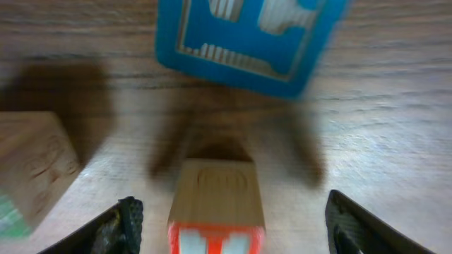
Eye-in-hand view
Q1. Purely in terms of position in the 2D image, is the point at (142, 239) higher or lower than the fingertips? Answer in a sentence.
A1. In the 2D image, the point at (142, 239) appears lower than the fingertips.

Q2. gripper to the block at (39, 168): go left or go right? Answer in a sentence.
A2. Measured against the claw, the block at (39, 168) lies left.

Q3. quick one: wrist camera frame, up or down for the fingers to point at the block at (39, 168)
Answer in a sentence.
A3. The gripper, to aim squarely at the block at (39, 168), must move in the image up.

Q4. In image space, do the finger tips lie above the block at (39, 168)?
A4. No.

